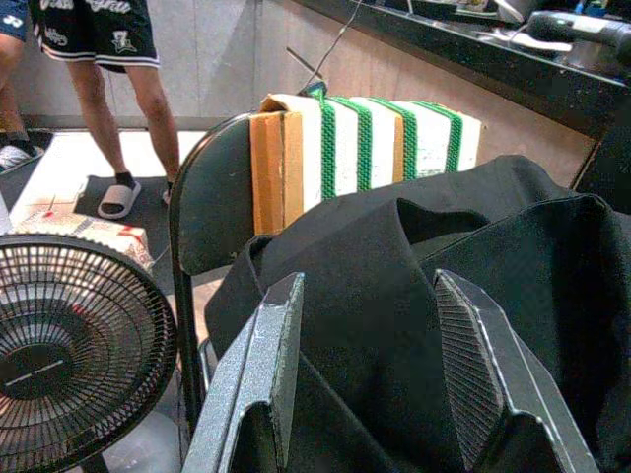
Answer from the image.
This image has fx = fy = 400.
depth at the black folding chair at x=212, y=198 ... 44.6 centimeters
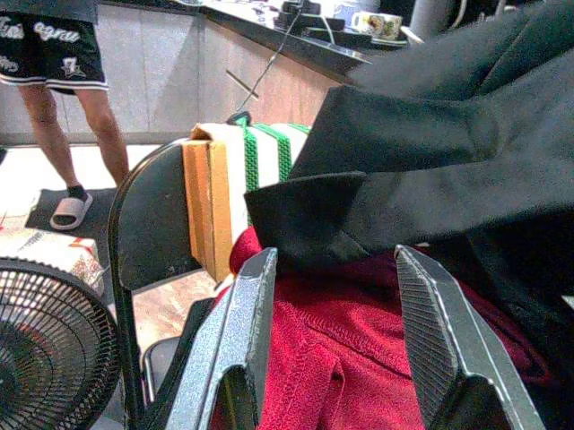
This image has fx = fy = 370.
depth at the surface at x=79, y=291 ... 47.8 centimeters
